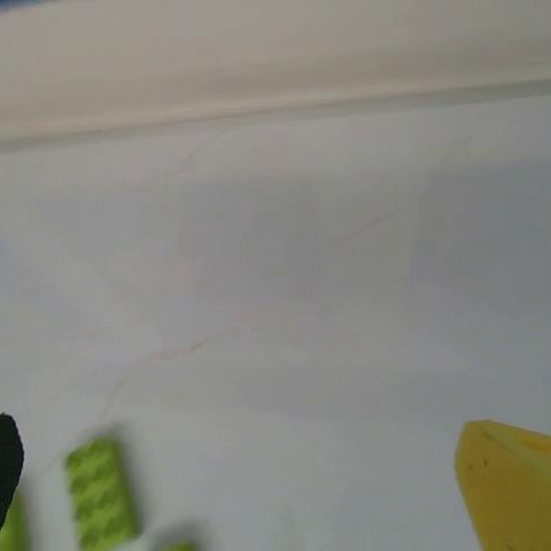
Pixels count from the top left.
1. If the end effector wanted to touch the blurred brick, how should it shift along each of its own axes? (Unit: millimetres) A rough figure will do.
83 mm left, 174 mm down, 117 mm forward
